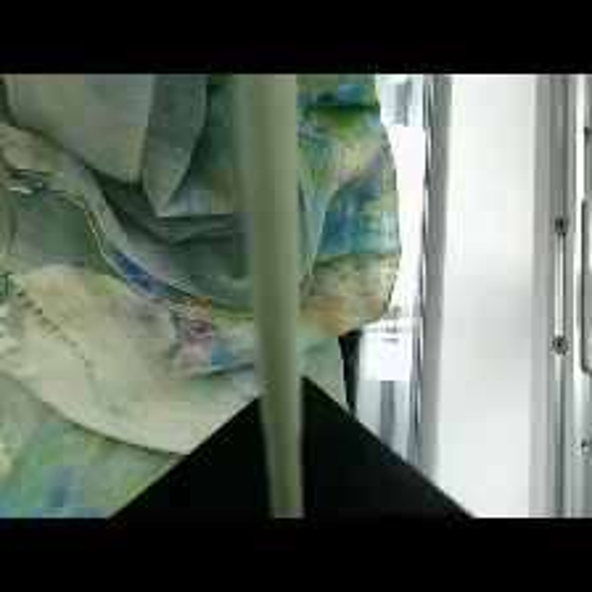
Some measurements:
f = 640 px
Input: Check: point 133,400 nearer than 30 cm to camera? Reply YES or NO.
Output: YES.
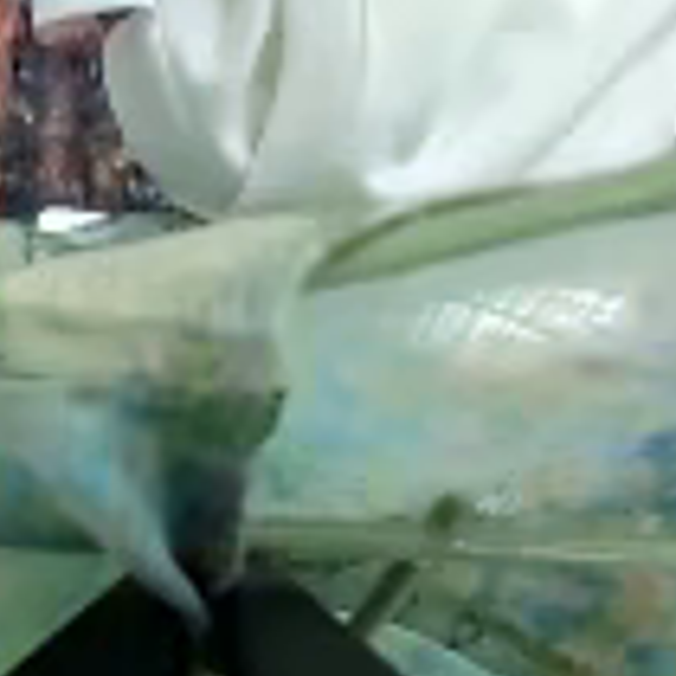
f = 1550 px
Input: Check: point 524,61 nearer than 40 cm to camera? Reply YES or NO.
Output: NO.
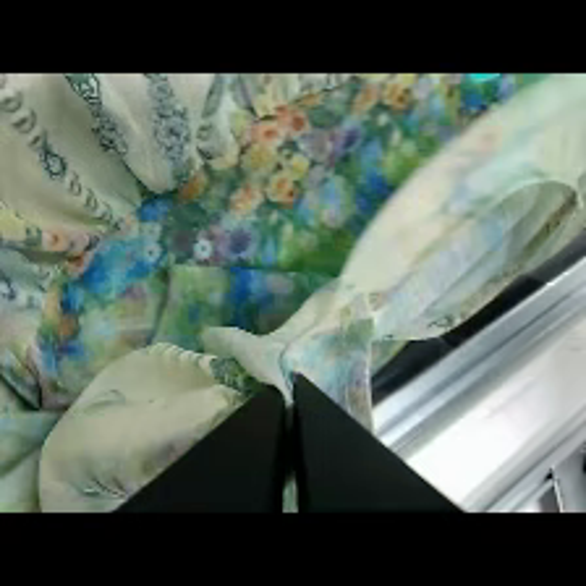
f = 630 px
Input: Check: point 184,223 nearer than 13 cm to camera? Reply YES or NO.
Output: NO.
